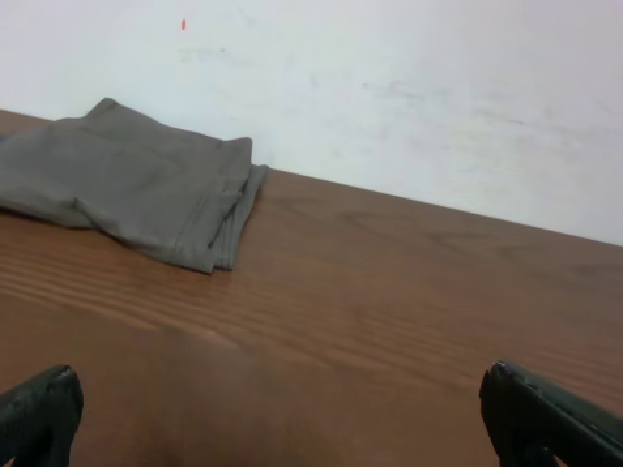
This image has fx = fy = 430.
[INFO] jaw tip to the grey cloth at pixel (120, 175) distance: 38.3 cm
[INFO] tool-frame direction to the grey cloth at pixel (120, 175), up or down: down
